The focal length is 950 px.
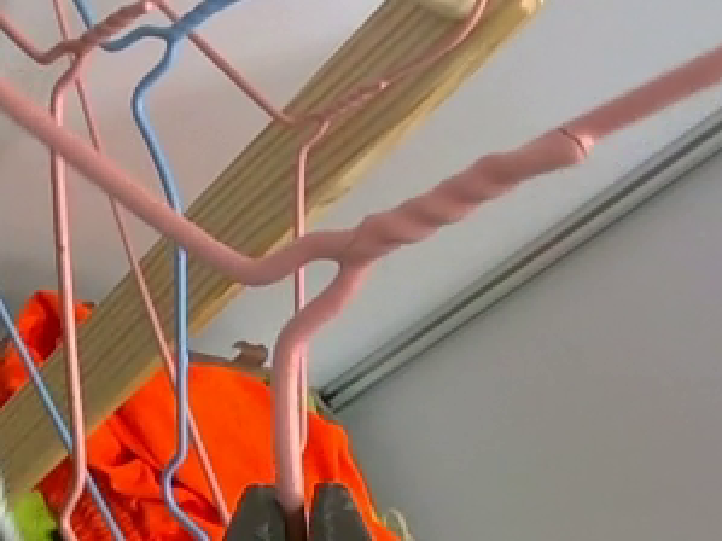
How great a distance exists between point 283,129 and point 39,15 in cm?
22.9

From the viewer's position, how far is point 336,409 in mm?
1117

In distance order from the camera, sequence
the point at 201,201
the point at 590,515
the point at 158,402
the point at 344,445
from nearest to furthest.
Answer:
1. the point at 201,201
2. the point at 158,402
3. the point at 344,445
4. the point at 590,515

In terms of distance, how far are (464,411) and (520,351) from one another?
9.0 cm

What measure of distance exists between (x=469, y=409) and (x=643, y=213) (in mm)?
269

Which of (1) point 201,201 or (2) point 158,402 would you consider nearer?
(1) point 201,201

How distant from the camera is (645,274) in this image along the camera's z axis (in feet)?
3.120

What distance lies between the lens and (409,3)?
0.384m

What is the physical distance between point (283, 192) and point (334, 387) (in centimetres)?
71.3

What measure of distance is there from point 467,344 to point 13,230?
517 mm

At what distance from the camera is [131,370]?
1.600 feet

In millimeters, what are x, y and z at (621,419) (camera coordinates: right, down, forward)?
(254, 147, 929)

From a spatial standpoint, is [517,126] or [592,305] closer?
[517,126]

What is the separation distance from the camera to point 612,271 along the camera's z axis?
97.1cm

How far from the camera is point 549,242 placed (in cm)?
99.9

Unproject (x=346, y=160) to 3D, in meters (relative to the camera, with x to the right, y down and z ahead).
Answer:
(-0.007, -0.045, 0.407)

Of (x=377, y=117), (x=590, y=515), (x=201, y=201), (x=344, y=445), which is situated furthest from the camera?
(x=590, y=515)

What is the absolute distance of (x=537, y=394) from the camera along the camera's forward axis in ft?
3.228

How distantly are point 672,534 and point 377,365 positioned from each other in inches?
14.68

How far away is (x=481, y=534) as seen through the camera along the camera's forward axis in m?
0.981

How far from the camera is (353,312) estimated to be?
3.293ft

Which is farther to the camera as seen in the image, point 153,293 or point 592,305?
point 592,305

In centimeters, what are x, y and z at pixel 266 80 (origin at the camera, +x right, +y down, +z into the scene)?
(-6.8, -13.1, 67.9)
